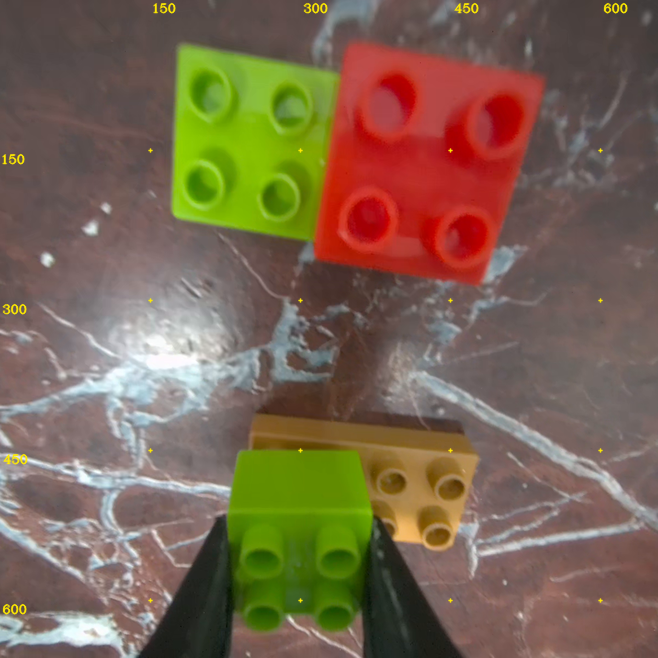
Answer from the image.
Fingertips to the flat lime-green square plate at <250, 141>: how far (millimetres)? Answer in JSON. {"result_mm": 88}
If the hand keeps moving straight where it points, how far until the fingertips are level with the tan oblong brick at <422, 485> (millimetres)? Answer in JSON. {"result_mm": 13}
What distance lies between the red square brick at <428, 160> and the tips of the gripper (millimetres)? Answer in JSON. {"result_mm": 86}
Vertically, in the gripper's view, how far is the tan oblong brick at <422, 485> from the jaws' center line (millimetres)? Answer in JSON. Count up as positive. {"up_mm": 2}
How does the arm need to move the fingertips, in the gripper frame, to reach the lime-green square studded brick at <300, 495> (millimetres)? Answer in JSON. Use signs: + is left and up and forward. {"left_mm": -1, "up_mm": 16, "forward_mm": -3}
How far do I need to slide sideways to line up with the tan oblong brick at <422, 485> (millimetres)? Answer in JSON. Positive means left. {"left_mm": -36}
